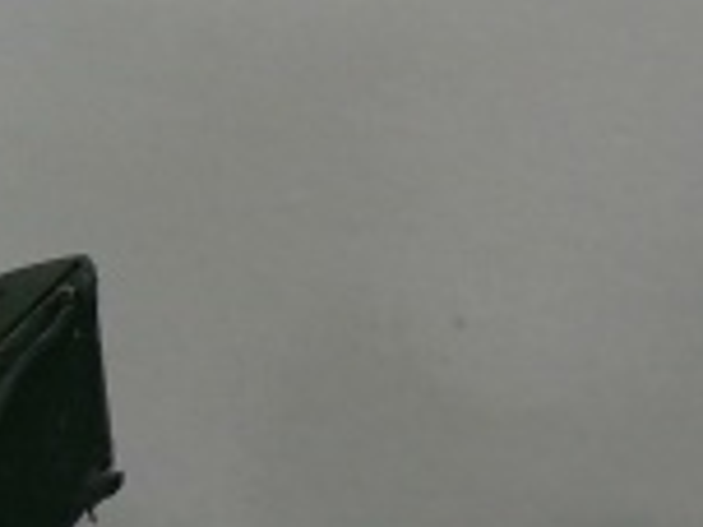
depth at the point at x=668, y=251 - 0.148 meters
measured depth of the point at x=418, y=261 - 0.145 meters
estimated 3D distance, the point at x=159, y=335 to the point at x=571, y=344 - 0.056 meters
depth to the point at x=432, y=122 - 0.157 meters
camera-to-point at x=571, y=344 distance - 0.139 meters
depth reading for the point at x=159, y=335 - 0.138 meters
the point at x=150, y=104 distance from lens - 0.157 meters
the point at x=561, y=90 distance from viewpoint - 0.162 meters
